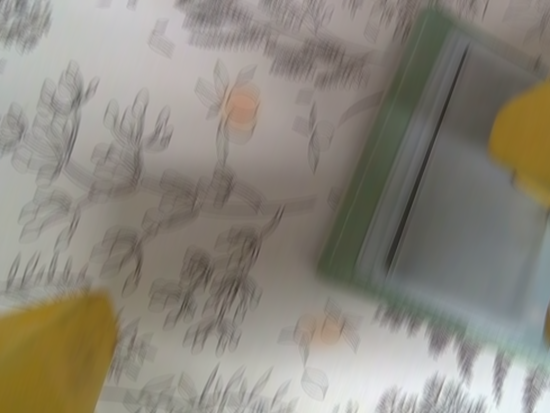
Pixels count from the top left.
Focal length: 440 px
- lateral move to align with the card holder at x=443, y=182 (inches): right: 1.6
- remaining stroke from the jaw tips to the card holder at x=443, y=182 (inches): 2.6
